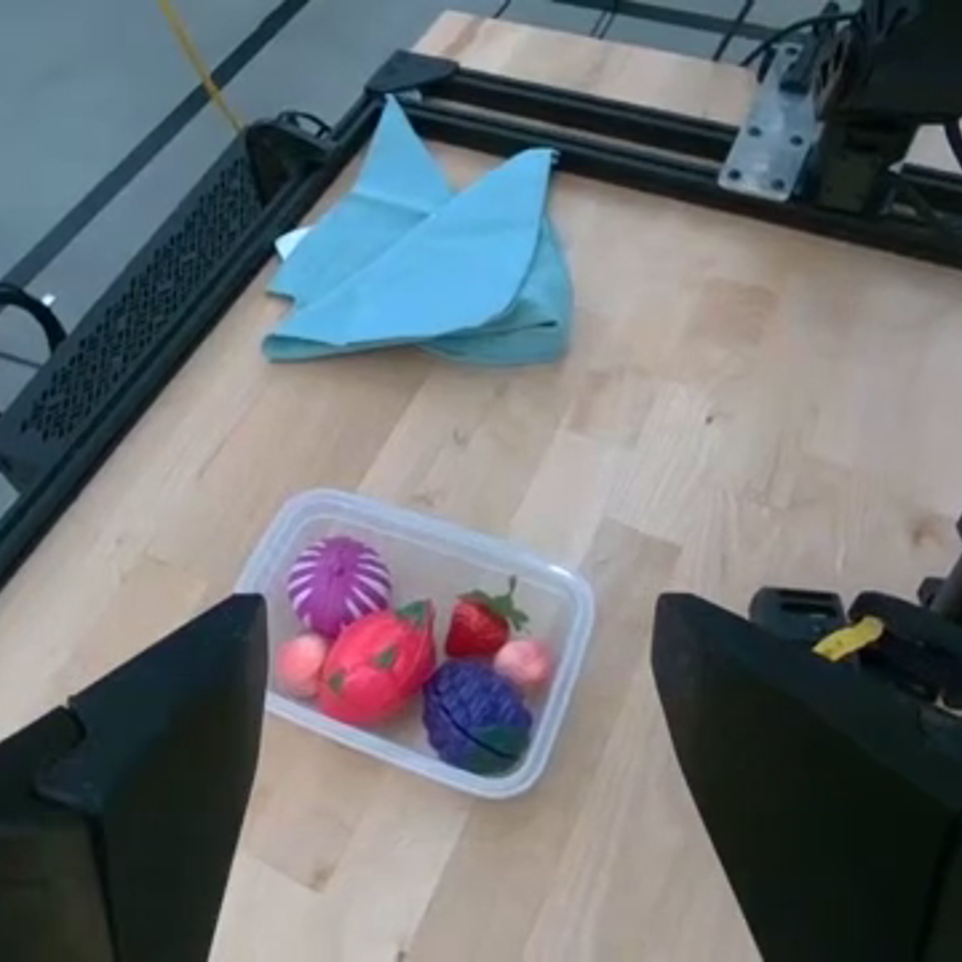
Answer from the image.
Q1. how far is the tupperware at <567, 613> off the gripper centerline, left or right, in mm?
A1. 81 right

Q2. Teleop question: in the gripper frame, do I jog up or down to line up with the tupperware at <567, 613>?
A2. down

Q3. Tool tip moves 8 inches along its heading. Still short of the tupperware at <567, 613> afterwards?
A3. yes

